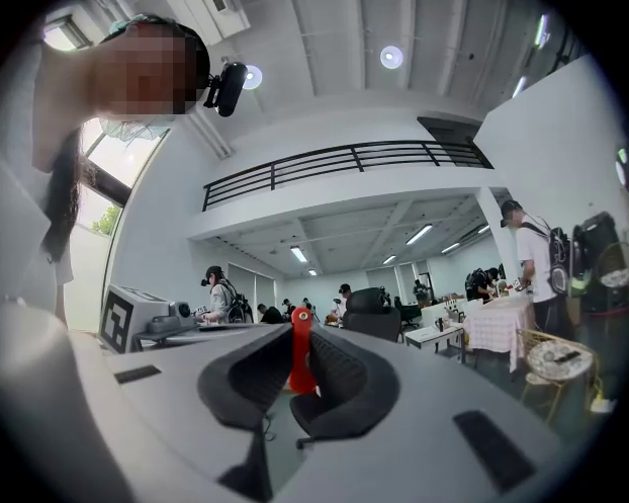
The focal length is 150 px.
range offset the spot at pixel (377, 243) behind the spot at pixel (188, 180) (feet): 6.3
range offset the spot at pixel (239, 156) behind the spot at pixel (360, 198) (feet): 2.9
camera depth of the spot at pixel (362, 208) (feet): 8.7
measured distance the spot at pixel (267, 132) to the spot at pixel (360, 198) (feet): 9.3
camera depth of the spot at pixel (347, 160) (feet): 7.8
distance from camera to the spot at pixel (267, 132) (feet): 9.5
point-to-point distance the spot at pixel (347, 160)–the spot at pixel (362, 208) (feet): 2.9
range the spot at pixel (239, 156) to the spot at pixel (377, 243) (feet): 13.4
